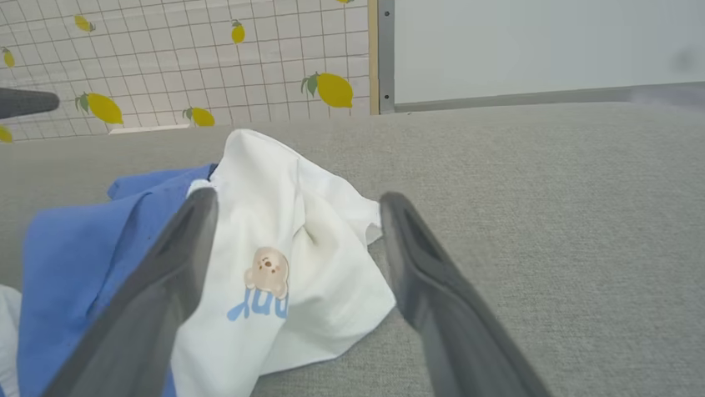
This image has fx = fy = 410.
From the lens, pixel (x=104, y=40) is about 85.3 cm away.
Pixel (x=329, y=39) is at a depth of 88.9 cm.
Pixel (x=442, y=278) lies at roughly 8.5 cm from the camera.
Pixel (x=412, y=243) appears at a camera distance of 9.3 cm.
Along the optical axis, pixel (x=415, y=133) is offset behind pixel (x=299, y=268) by 21.3 cm.
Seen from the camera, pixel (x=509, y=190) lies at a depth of 33.7 cm.
